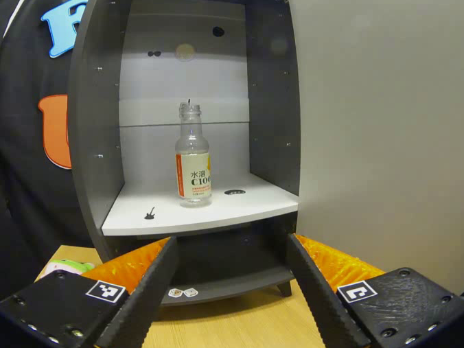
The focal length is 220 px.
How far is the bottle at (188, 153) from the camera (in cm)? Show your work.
True size: about 5.7 cm
Edge pixels: (176, 154), (209, 152)
Size in the image = sqrt((209 - 176)^2 + (154 - 152)^2) = 33 px
Distance from the camera = focal length * true size / size in the image = 220 * 5.7 / 33 = 38.0 cm
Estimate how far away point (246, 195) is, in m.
0.416
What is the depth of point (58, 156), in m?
0.558
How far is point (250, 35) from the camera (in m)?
0.545
